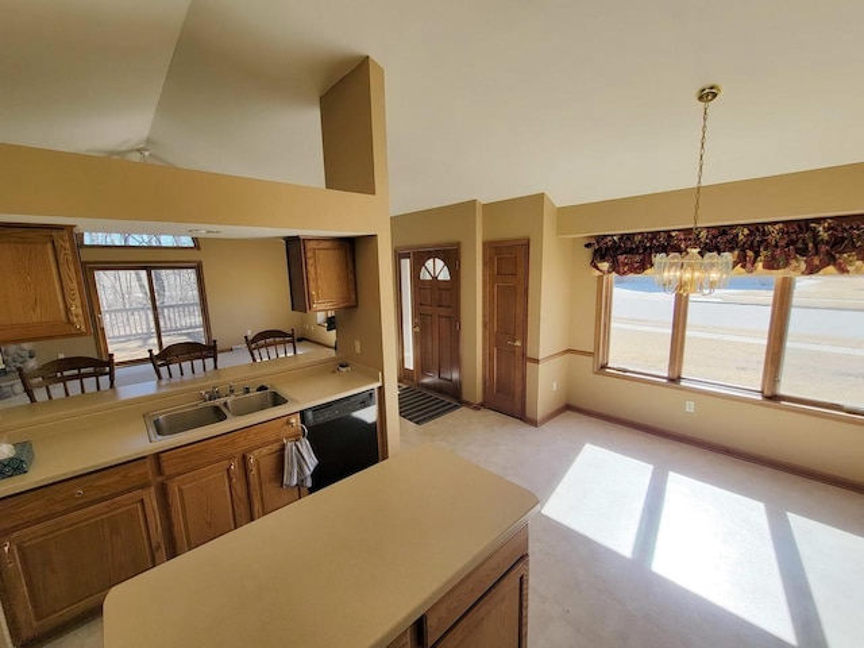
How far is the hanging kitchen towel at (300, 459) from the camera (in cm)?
223.2
